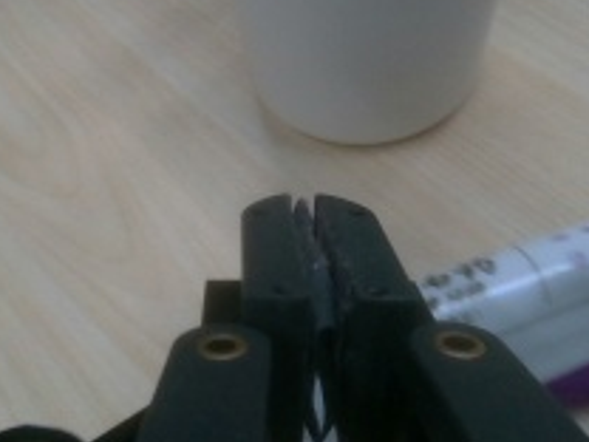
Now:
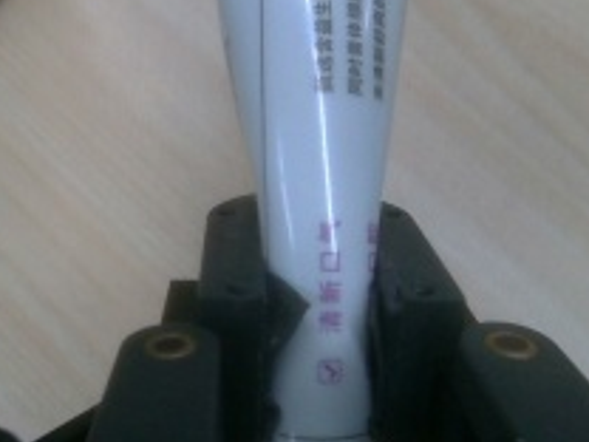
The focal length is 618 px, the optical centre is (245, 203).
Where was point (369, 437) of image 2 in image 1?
on the gripper
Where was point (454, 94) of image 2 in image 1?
out of view
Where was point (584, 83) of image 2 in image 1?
out of view
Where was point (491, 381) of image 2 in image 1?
on the gripper
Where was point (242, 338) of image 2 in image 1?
on the gripper
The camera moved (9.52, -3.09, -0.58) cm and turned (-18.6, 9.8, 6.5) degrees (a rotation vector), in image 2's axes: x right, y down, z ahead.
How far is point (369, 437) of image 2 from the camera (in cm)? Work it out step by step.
Match in image 1: it moves with the camera, so can't triangulate
Estimated depth ≈ 8.0 cm
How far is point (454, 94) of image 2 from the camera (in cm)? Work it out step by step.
Match in image 1: out of view, so can't triangulate
Estimated depth ≈ 16.2 cm
